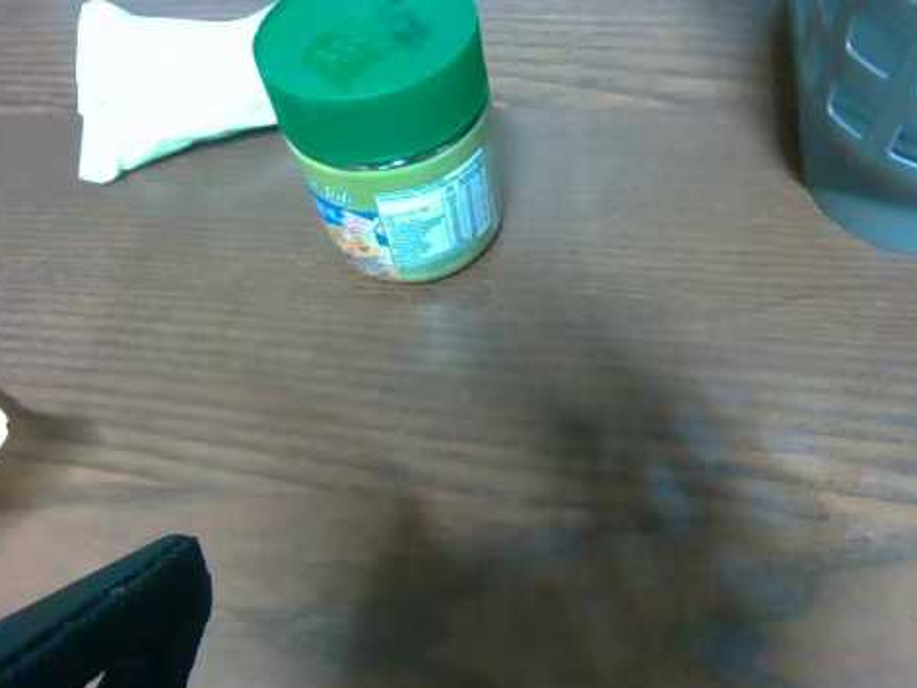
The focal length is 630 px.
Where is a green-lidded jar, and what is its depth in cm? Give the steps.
Pixel: (372, 65)
Opposite edges: (289, 147), (488, 128)
Apparent span = √((488 - 289)² + (147 - 128)²) = 200 px
Real span ≈ 6.1 cm
Distance = focal length × real span / apparent span = 630 × 6.1 / 200 = 19.2 cm
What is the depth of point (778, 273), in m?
0.228
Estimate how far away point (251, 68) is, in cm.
27.4
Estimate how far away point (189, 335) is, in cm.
23.2
